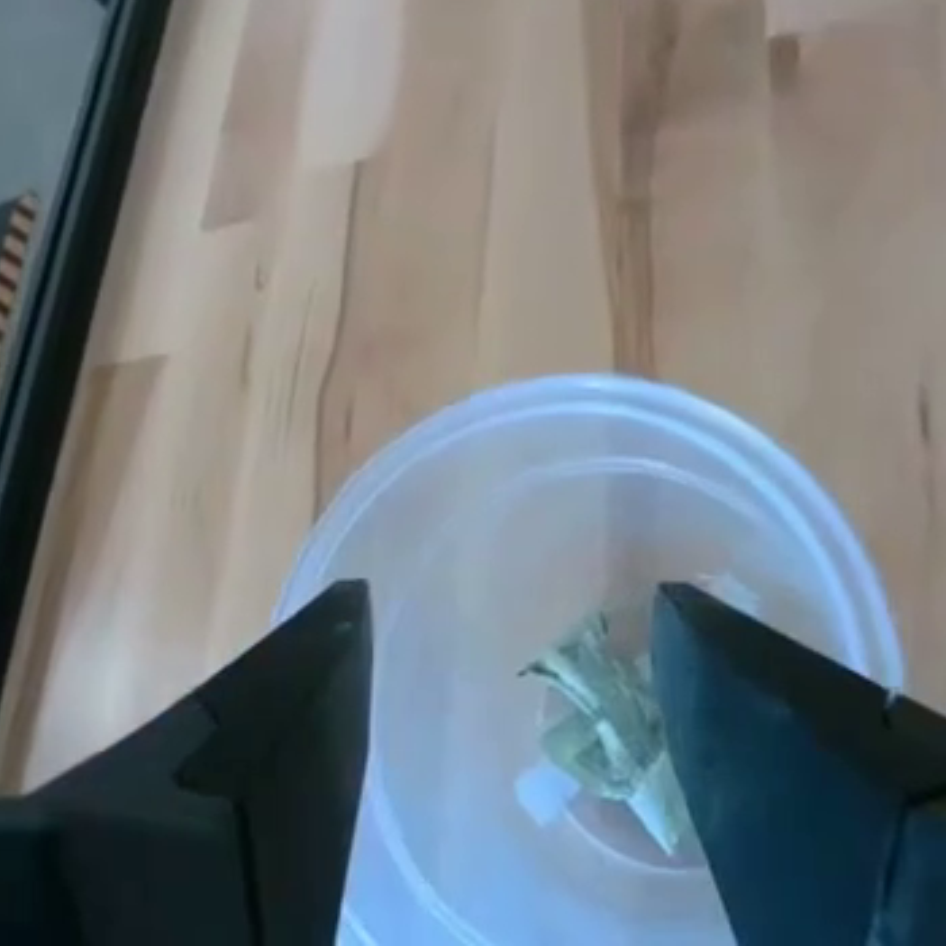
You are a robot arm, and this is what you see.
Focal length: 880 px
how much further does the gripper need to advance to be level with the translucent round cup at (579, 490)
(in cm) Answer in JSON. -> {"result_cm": 6.8}
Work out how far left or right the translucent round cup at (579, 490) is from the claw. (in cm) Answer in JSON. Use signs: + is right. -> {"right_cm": 1.9}
